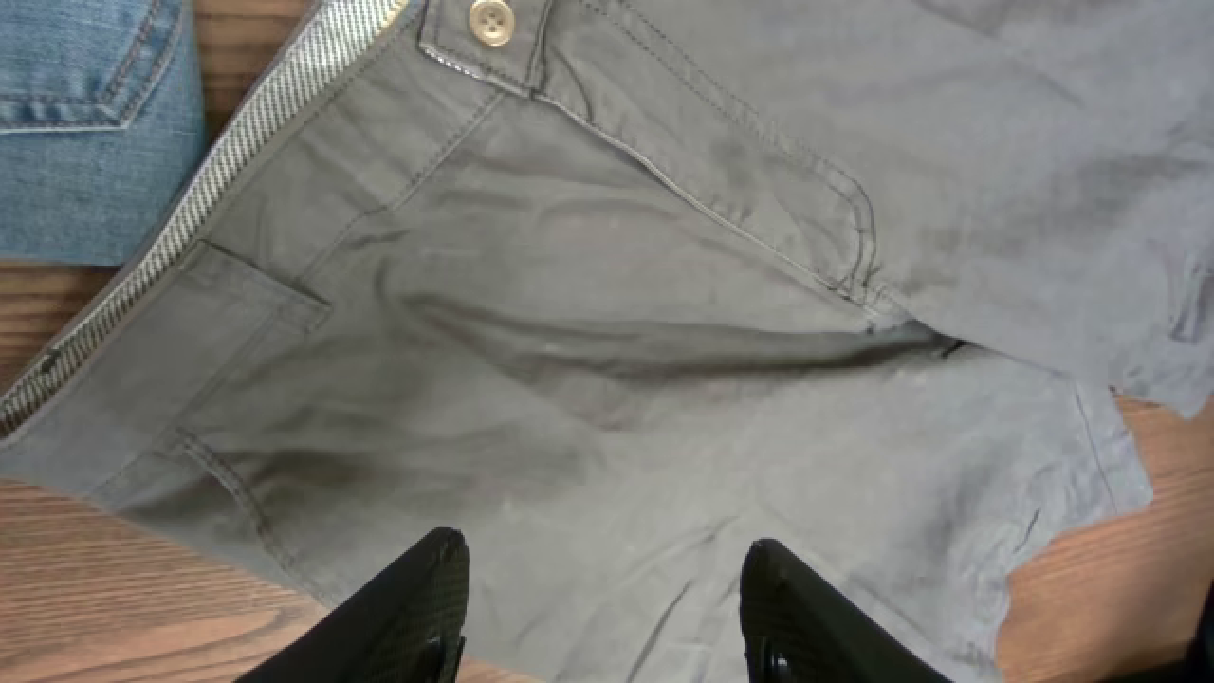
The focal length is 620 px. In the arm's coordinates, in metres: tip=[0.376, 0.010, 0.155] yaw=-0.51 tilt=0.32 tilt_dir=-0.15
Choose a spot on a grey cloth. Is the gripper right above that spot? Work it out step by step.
Grey cloth: pixel (545, 315)
Where the gripper would land: (483, 292)
Gap right in the picture ≈ 0.024 m
Gap up in the picture ≈ -0.012 m
Picture right, in the arm's axes = (cos(yaw), sin(yaw)) = (cos(-0.51), sin(-0.51)) = (0.873, -0.488)
Picture up, in the arm's axes = (-sin(yaw), cos(yaw)) = (0.488, 0.873)
Move = gap right · picture right + gap up · picture up = 0.024 · (0.873, -0.488) + (-0.012) · (0.488, 0.873) = (0.015, -0.022) m
Target = tip + move = (0.376, 0.010) + (0.015, -0.022) = (0.391, -0.012) m
Length of the move = √(0.015² + (-0.022)²) = 0.027 m
Lined up (within 0.02 m)? 0.027 ≥ 0.02, so no
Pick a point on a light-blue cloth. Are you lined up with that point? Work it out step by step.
Light-blue cloth: pixel (103, 129)
Where the gripper would land: (483, 292)
Gap right in the picture ≈ -0.103 m
Gap up in the picture ≈ 0.061 m
Picture right, in the arm's axes = (cos(yaw), sin(yaw)) = (cos(-0.51), sin(-0.51)) = (0.873, -0.488)
Picture up, in the arm's axes = (-sin(yaw), cos(yaw)) = (0.488, 0.873)
Move = gap right · picture right + gap up · picture up = -0.103 · (0.873, -0.488) + 0.061 · (0.488, 0.873) = (-0.060, 0.104) m
Target = tip + move = (0.376, 0.010) + (-0.060, 0.104) = (0.316, 0.114) m
Length of the move = √((-0.060)² + 0.104²) = 0.120 m
Lined up (within 0.02 m)? 0.120 ≥ 0.02, so no
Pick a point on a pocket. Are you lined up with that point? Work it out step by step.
Pocket: pixel (86, 50)
Where the gripper would land: (483, 292)
Gap right in the picture ≈ -0.102 m
Gap up in the picture ≈ 0.080 m
Picture right, in the arm's axes = (cos(yaw), sin(yaw)) = (cos(-0.51), sin(-0.51)) = (0.873, -0.488)
Picture up, in the arm's axes = (-sin(yaw), cos(yaw)) = (0.488, 0.873)
Move = gap right · picture right + gap up · picture up = -0.102 · (0.873, -0.488) + 0.080 · (0.488, 0.873) = (-0.050, 0.120) m
Target = tip + move = (0.376, 0.010) + (-0.050, 0.120) = (0.326, 0.130) m
Length of the move = √((-0.050)² + 0.120²) = 0.130 m
Lined up (within 0.02 m)? 0.130 ≥ 0.02, so no
